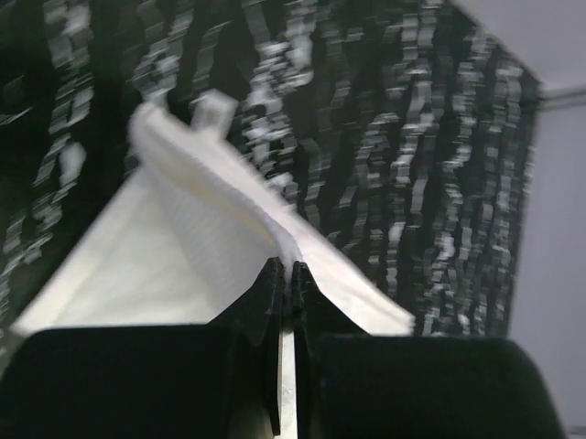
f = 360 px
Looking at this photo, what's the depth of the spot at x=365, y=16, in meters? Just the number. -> 0.410
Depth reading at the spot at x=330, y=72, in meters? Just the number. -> 0.387
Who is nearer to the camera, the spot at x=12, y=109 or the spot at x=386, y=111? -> spot at x=12, y=109
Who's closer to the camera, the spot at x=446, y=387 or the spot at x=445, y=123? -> spot at x=446, y=387
